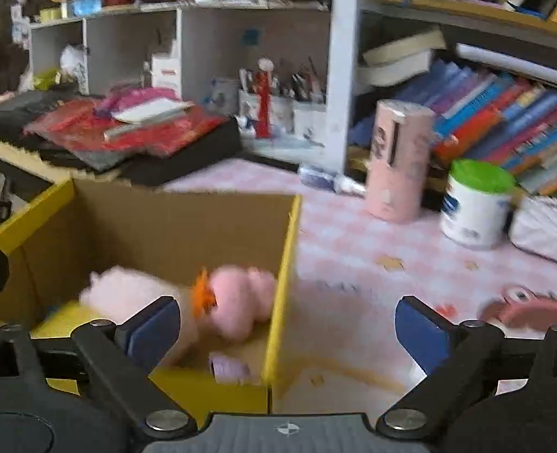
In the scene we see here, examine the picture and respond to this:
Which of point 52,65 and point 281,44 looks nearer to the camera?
point 281,44

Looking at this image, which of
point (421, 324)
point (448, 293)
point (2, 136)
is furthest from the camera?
point (2, 136)

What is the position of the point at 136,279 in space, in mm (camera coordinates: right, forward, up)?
(-117, 319, -44)

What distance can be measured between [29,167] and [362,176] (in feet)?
2.154

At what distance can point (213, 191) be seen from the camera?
372 mm

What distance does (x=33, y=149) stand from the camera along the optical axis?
77.2cm

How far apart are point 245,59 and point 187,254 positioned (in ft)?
2.631

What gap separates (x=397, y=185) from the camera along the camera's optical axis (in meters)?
0.566

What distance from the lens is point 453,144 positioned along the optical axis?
656mm

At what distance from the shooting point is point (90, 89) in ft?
3.566

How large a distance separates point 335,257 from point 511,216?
0.292 meters

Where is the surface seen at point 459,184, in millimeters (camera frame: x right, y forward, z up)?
(249, 516, 55)

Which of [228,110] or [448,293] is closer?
[448,293]

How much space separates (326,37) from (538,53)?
52.2 centimetres

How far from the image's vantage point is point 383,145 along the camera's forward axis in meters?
0.555

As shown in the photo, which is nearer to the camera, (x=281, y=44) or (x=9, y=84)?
(x=281, y=44)

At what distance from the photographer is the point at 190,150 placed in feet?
2.329

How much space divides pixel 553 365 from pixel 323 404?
0.268m

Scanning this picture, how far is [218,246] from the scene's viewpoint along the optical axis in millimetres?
383

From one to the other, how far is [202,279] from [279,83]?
725mm

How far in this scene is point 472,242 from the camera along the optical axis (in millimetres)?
523

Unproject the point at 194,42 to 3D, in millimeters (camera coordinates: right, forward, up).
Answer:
(-203, 881, 436)

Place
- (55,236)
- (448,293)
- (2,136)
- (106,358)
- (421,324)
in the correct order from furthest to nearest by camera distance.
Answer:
1. (2,136)
2. (448,293)
3. (55,236)
4. (421,324)
5. (106,358)
